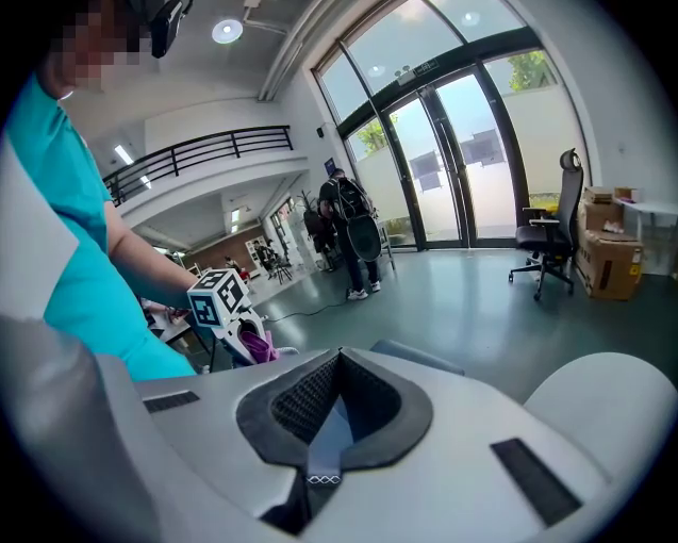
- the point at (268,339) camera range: 0.36 meters.
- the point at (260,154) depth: 2.70 meters.
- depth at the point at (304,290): 3.10 meters.
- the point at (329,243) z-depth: 3.27 meters.
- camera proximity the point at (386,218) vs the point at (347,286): The point at (347,286).
